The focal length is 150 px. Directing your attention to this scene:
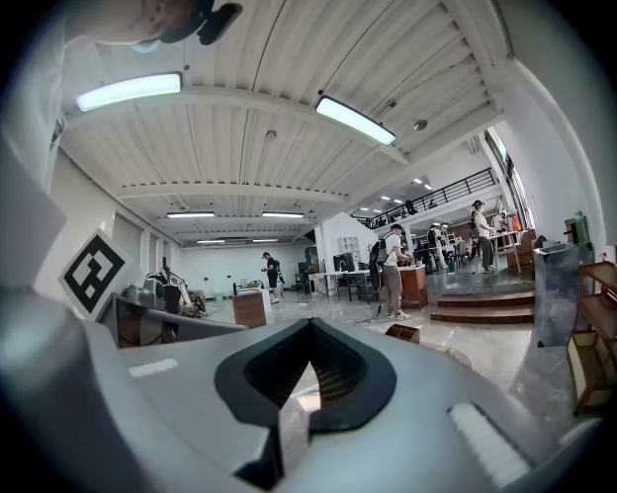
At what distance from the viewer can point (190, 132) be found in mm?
1353

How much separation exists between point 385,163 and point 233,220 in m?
4.27

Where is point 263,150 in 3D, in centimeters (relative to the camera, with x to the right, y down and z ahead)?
(-69.4, -147.0, 200.2)

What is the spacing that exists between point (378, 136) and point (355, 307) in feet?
10.39

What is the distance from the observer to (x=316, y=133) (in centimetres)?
179.6

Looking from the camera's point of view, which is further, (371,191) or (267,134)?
(371,191)

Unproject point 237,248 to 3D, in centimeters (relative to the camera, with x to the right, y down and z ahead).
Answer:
(-266.8, 7.7, 531.8)

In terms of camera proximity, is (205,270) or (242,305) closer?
(242,305)

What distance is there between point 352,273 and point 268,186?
9.320 ft

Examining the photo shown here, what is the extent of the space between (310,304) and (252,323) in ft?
7.08

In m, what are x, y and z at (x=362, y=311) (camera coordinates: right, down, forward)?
(1.080, 1.317, 2.755)

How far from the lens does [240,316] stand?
1981 mm

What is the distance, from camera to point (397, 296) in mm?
1994

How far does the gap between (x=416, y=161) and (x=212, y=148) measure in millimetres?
3342

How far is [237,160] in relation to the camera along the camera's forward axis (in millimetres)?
2107

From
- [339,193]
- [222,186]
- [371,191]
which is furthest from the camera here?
[339,193]

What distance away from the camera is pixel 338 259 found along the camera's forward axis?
477.6 cm

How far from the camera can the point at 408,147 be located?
6.636 feet

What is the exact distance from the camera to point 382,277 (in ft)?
7.08

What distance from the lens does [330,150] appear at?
214.4cm

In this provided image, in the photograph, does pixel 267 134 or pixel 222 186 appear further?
pixel 222 186

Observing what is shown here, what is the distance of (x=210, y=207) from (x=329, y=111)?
11.906 feet

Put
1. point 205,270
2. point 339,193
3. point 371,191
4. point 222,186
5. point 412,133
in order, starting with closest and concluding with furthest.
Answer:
1. point 412,133
2. point 222,186
3. point 371,191
4. point 339,193
5. point 205,270
